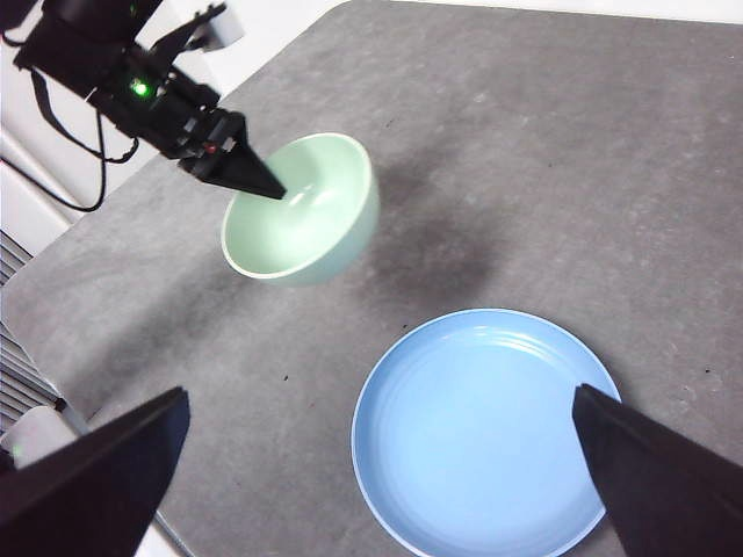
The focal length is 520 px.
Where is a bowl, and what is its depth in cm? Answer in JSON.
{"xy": [304, 211], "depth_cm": 47.6}
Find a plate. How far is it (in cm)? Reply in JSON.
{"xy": [482, 431], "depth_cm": 40.1}
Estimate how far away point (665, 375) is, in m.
0.39
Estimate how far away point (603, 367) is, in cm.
38.2
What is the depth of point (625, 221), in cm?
48.9
